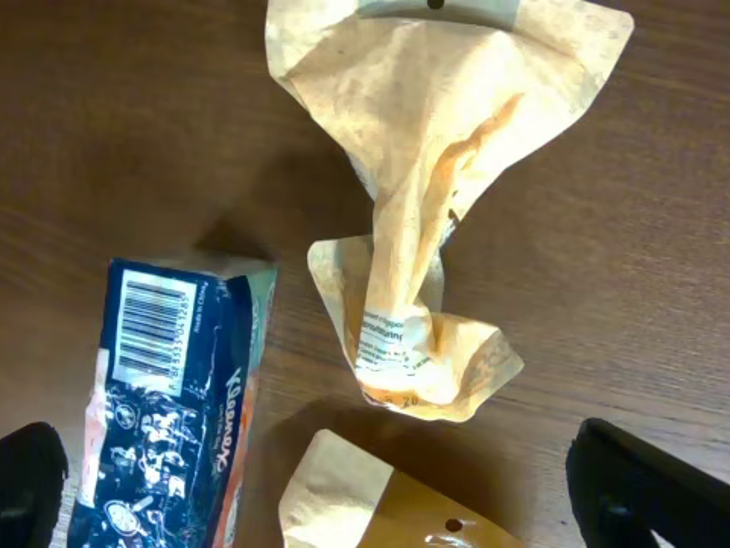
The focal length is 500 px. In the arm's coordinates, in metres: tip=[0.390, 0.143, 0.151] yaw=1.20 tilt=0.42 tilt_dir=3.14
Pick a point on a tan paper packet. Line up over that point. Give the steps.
Tan paper packet: pixel (440, 96)
Where the gripper would land: (368, 349)
Gap right in the picture ≈ 0.026 m
Gap up in the picture ≈ 0.097 m
Picture right, in the arm's axes = (cos(yaw), sin(yaw)) = (cos(1.20), sin(1.20)) = (0.362, 0.932)
Picture up, in the arm's axes = (-sin(yaw), cos(yaw)) = (-0.932, 0.362)
Move = gap right × picture right + gap up × picture up = 0.026 × (0.362, 0.932) + 0.097 × (-0.932, 0.362) = (-0.081, 0.059) m
Target = tip + move = (0.390, 0.143) + (-0.081, 0.059) = (0.309, 0.202) m
Length of the move = √((-0.081)² + 0.059²) = 0.100 m
Lined up already (within 0.02 m)? 0.100 ≥ 0.02, so no
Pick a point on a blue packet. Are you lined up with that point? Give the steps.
Blue packet: pixel (186, 309)
Where the gripper would land: (368, 349)
Gap right in the picture ≈ -0.069 m
Gap up in the picture ≈ 0.014 m
Picture right, in the arm's axes = (cos(yaw), sin(yaw)) = (cos(1.20), sin(1.20)) = (0.362, 0.932)
Picture up, in the arm's axes = (-sin(yaw), cos(yaw)) = (-0.932, 0.362)
Move = gap right × picture right + gap up × picture up = -0.069 × (0.362, 0.932) + 0.014 × (-0.932, 0.362) = (-0.038, -0.059) m
Target = tip + move = (0.390, 0.143) + (-0.038, -0.059) = (0.352, 0.084) m
Length of the move = √((-0.038)² + (-0.059)²) = 0.070 m
Lined up (within 0.02 m)? 0.070 ≥ 0.02, so no
